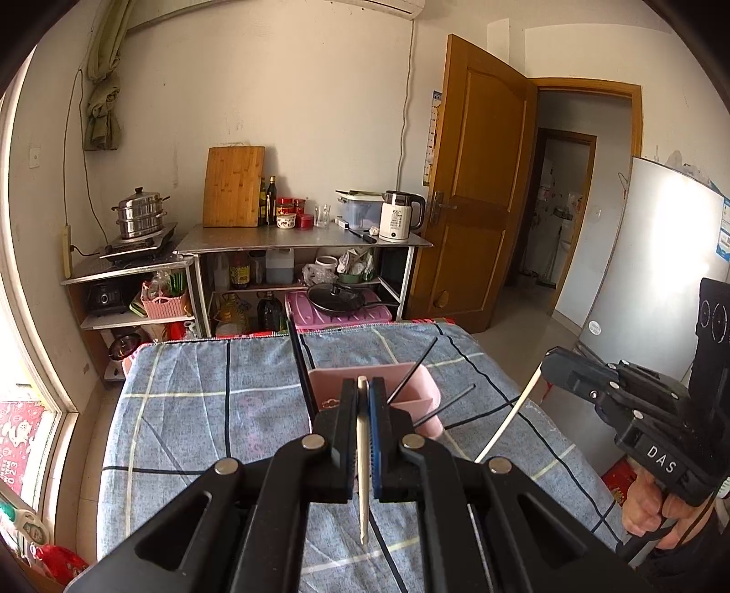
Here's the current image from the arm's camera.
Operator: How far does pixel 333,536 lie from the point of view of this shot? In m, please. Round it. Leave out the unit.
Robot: 0.25
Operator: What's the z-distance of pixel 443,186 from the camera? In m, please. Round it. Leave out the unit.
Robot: 1.33
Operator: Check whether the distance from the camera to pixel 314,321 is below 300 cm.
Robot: Yes.
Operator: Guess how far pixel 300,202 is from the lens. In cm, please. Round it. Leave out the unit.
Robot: 144
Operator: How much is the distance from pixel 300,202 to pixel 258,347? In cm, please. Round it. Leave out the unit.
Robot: 114
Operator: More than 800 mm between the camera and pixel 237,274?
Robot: Yes.
